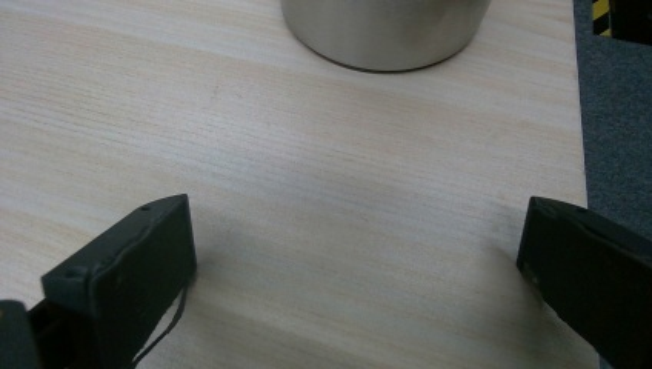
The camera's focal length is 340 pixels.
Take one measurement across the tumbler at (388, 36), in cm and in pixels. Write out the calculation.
Actual size ≈ 7.2 cm
Endpoints: (294, 36), (474, 36)
Apparent size = 474 - 294 = 180 px
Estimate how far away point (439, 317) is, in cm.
9.1
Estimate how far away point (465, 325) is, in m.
0.090
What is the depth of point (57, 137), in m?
0.119
